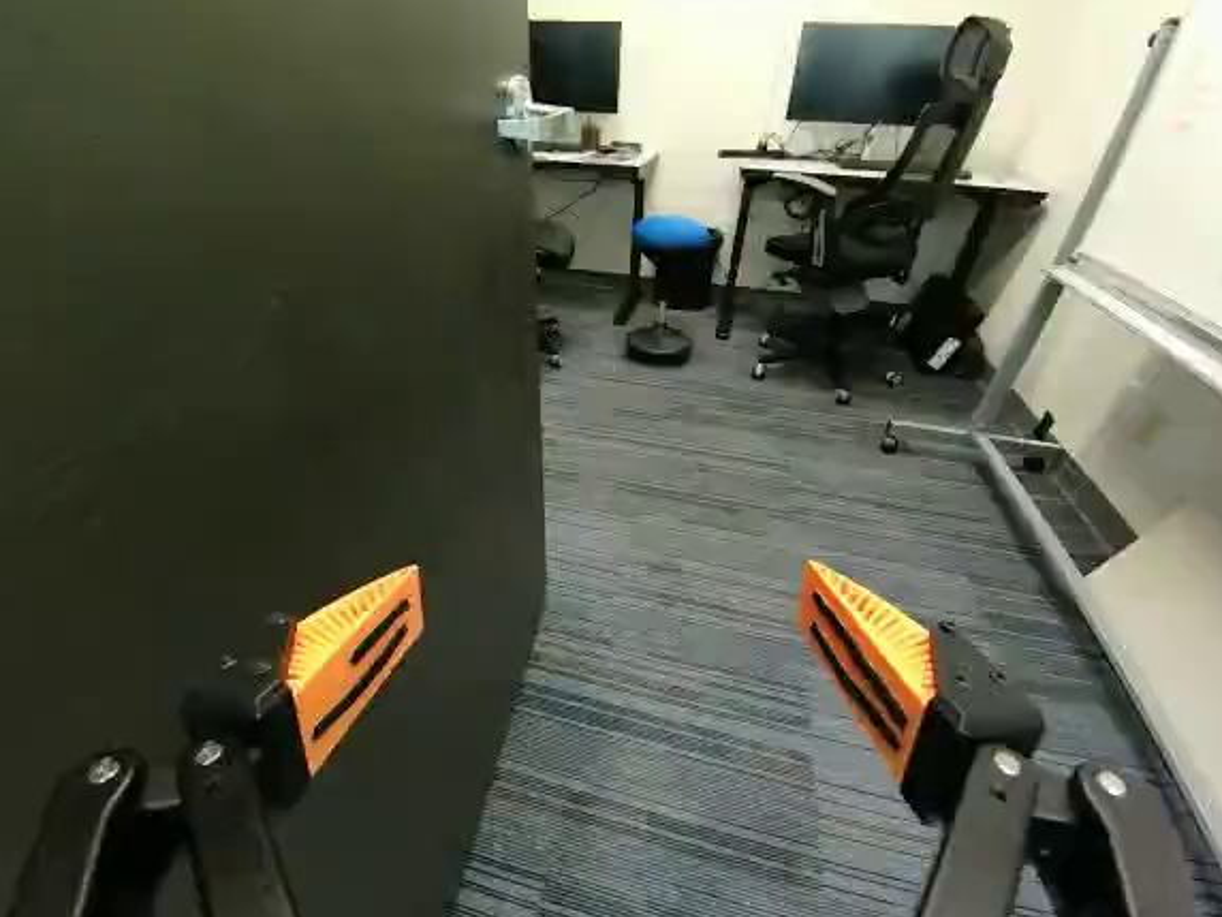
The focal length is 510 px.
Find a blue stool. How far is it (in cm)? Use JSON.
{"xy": [680, 246], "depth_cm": 206.2}
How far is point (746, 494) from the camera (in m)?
1.65
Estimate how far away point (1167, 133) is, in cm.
111.2
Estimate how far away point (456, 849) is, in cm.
76.1
